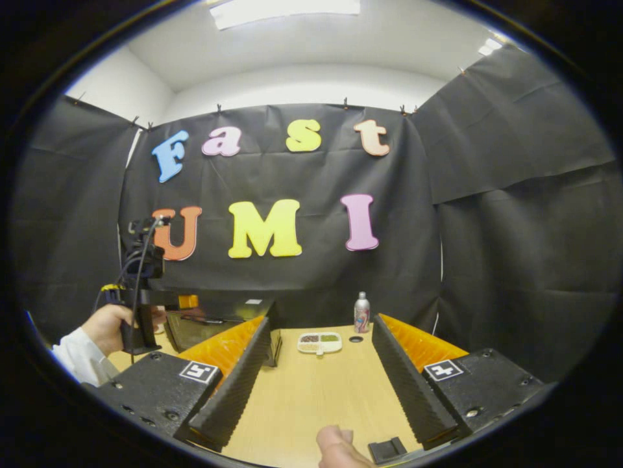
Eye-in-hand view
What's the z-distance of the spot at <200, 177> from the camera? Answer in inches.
About 36.9 in
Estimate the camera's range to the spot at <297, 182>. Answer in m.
About 0.994 m
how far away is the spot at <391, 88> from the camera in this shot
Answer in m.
About 1.290 m
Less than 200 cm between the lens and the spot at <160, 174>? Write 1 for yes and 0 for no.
1
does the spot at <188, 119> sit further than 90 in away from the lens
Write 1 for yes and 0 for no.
0
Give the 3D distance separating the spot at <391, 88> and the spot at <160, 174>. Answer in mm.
About 1926 mm
